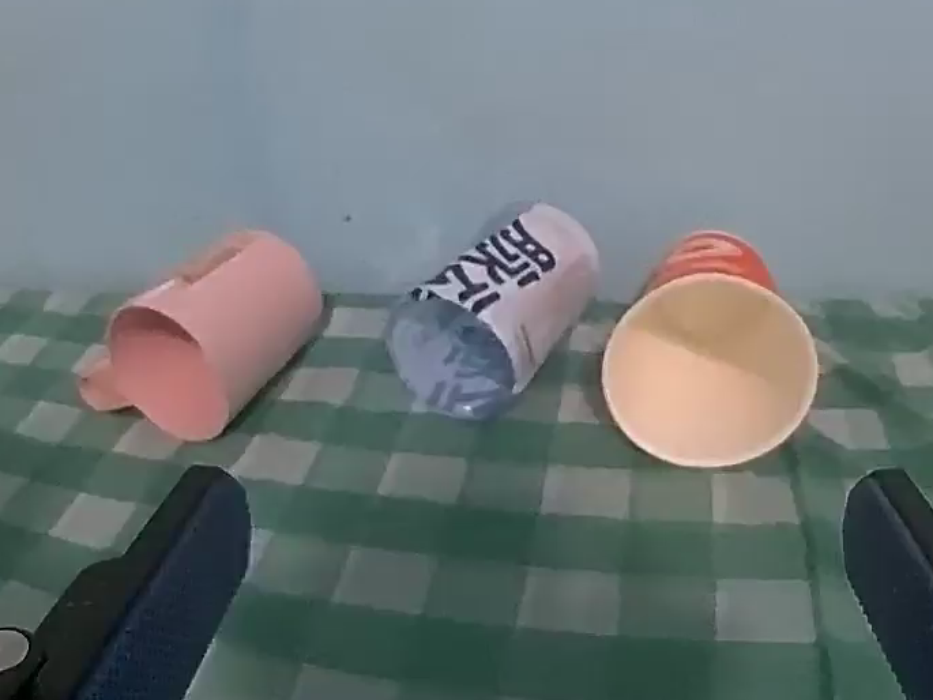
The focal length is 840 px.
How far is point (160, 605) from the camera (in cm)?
8.2
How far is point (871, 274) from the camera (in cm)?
46.3
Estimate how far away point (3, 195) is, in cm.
48.6
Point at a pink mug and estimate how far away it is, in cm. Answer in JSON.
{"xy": [215, 330], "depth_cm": 35.0}
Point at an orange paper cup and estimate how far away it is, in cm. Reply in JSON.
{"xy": [707, 373], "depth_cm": 38.5}
